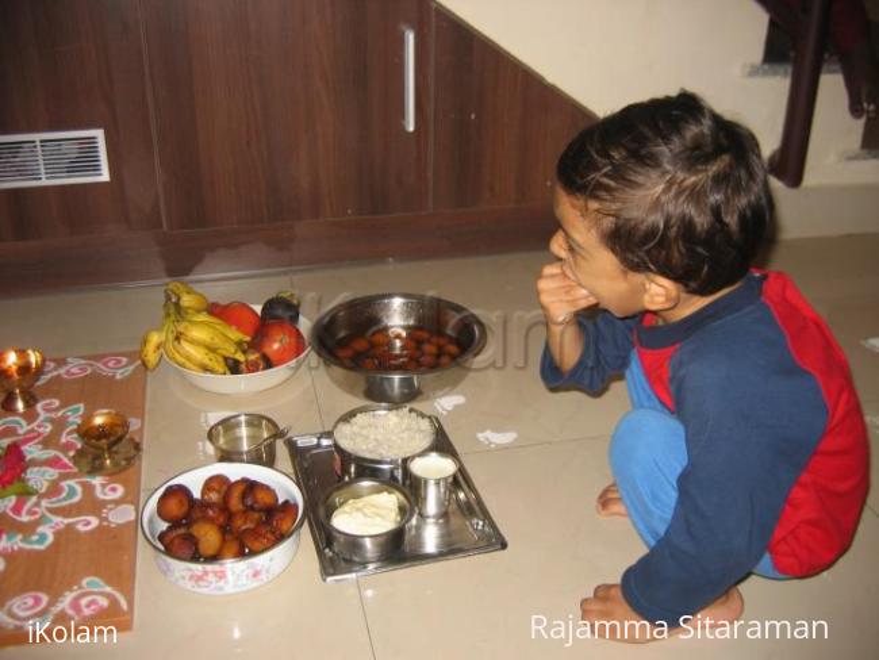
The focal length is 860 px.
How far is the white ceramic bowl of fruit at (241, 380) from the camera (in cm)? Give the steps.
Endpoints: (175, 368), (311, 322)
Actual span ≈ 28.3 cm
Span in pixels = sqrt((311 - 175)^2 + (368 - 322)^2) = 144 px
Distance from the camera = focal length * actual span / span in pixels = 860 * 28.3 / 144 = 169.0 cm
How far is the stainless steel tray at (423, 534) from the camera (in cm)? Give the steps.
Endpoints: (284, 441), (507, 544)
Actual span ≈ 38.9 cm
Span in pixels = sqrt((507 - 284)^2 + (544 - 441)^2) = 246 px
Distance from the camera = focal length * actual span / span in pixels = 860 * 38.9 / 246 = 136.0 cm
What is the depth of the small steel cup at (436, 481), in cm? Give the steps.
Endpoints: (434, 451), (434, 519)
Actual span ≈ 10.8 cm
Span in pixels = 519 - 451 = 68 px
Distance from the camera = focal length * actual span / span in pixels = 860 * 10.8 / 68 = 136.6 cm
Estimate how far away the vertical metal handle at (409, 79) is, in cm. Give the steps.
Endpoints: (409, 27), (409, 133)
Actual span ≈ 26.2 cm
Span in pixels = 133 - 27 = 106 px
Distance from the camera = focal length * actual span / span in pixels = 860 * 26.2 / 106 = 212.6 cm
